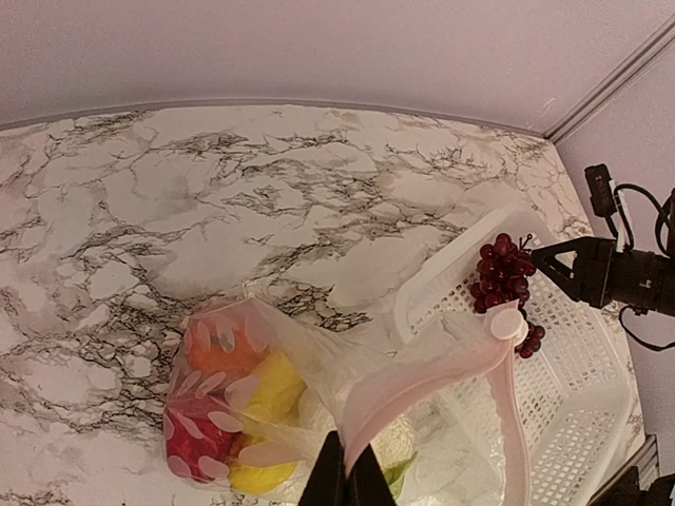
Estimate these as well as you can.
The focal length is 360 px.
Pixel x=504, y=173 is at a depth of 59 centimeters.
The red pepper at x=195, y=448 sits 24 centimeters from the camera.
The estimated distance from pixel x=276, y=171 to pixel x=504, y=173 is 41 centimeters.
A straight line from the red pepper at x=195, y=448 to pixel x=151, y=72 would be 45 centimeters long.
